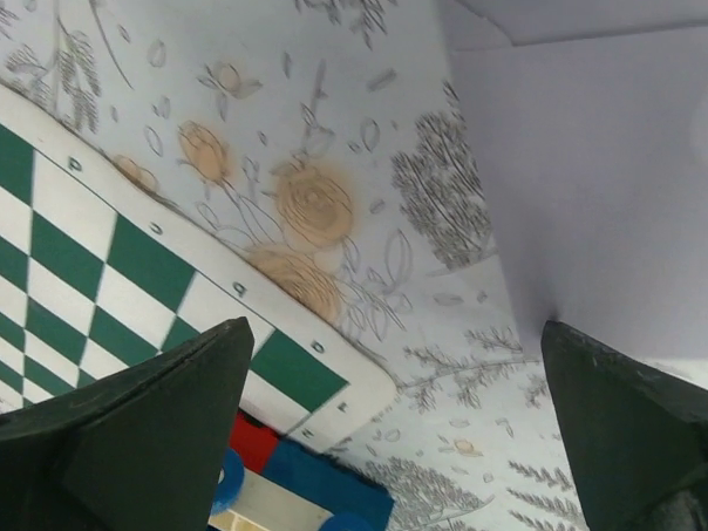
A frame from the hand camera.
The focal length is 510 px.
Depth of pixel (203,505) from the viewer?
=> Looks like 117 mm.
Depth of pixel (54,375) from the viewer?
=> Looks like 335 mm.
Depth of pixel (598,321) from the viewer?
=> Looks like 138 mm.
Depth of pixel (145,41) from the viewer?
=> Looks like 148 mm.
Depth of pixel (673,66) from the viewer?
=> Looks like 94 mm.
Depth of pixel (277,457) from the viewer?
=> Looks like 244 mm.
